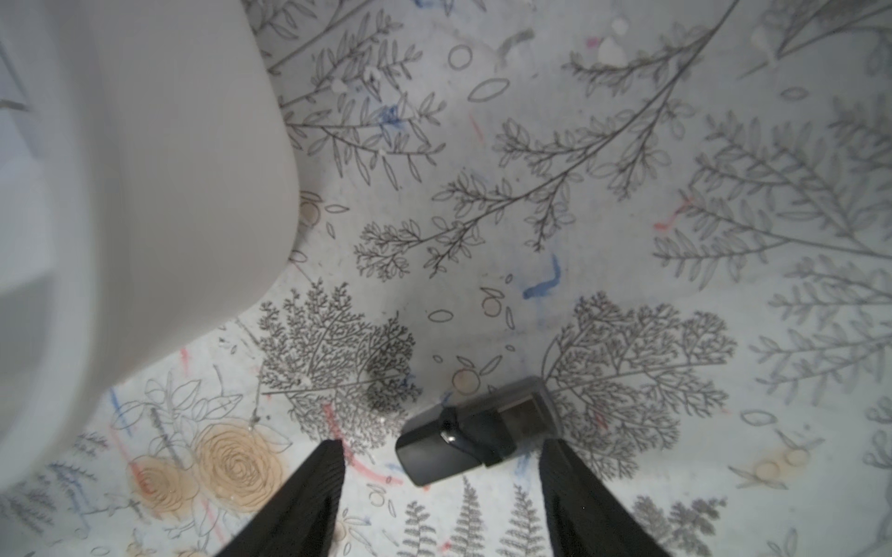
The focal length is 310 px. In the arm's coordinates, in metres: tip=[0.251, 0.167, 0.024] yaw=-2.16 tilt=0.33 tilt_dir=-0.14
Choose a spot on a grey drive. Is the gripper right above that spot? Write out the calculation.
Grey drive: at (475, 426)
Where the gripper would land: (445, 445)
Error right in the picture ~ 0.009 m
Error up in the picture ~ 0.006 m
Picture right, in the arm's axes = (cos(yaw), sin(yaw)) = (cos(-2.16), sin(-2.16)) = (-0.556, -0.831)
Picture up, in the arm's axes = (-sin(yaw), cos(yaw)) = (0.831, -0.556)
Move = error right * picture right + error up * picture up = 0.009 * (-0.556, -0.831) + 0.006 * (0.831, -0.556) = (0.000, -0.011) m
Goal = tip + move = (0.251, 0.167) + (0.000, -0.011) = (0.251, 0.156) m
Distance to move = sqrt(0.000**2 + (-0.011)**2) = 0.011 m
Lined up (within 0.02 m)? 0.011 < 0.02, so yes
